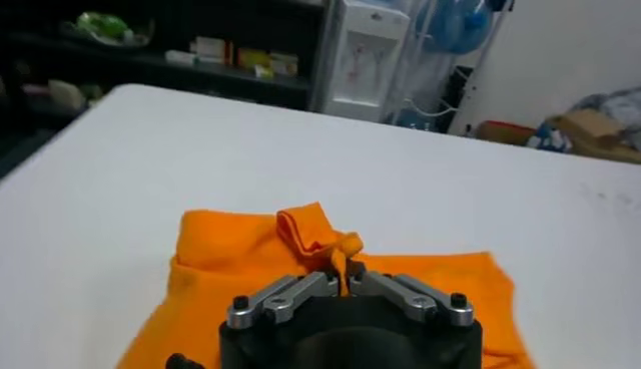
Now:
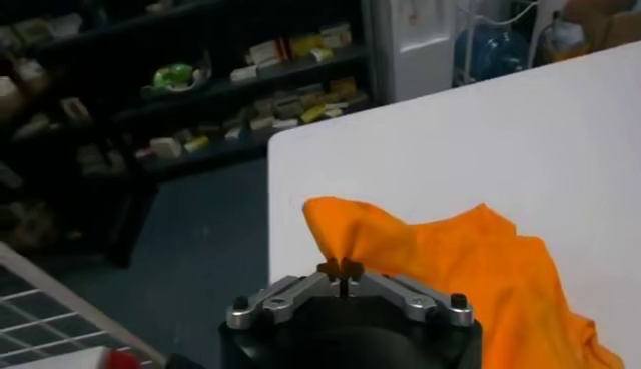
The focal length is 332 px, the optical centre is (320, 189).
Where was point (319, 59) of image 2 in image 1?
[259, 75]
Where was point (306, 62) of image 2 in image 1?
[247, 74]
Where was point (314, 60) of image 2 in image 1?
[254, 74]
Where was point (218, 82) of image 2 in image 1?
[151, 53]
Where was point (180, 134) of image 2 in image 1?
[89, 88]
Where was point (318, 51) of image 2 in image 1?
[261, 68]
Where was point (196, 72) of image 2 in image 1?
[129, 32]
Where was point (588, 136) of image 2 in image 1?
[399, 186]
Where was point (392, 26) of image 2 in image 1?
[332, 74]
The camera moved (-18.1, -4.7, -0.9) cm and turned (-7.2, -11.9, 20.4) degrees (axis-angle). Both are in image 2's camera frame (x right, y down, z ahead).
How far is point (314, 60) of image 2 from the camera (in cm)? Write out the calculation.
Match in image 1: (254, 74)
Lens distortion: small
With the camera's turn undone = (254, 74) rotated by (7.2, 11.9, -20.4) degrees = (277, 49)
Disparity in x = 277 - 314 = -37 px
Pixels from centre = 277 - 320 = -43 px
Depth = (focal length · move right - pixels from centre · move ahead) / disparity = (332 · (-18.1) - (-43) · (-0.9)) / (-37) = (-6009.2 - 38.7) / (-37) = -6047.9 / (-37) = 163.5 cm
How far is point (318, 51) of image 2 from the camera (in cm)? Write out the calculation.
Match in image 1: (261, 68)
Lens distortion: small
With the camera's turn undone = (261, 68) rotated by (7.2, 11.9, -20.4) degrees = (281, 41)
Disparity in x = 281 - 318 = -37 px
Pixels from centre = 281 - 320 = -39 px
Depth = (focal length · move right - pixels from centre · move ahead) / disparity = (332 · (-18.1) - (-39) · (-0.9)) / (-37) = (-6009.2 - 35.1) / (-37) = -6044.3 / (-37) = 163.4 cm
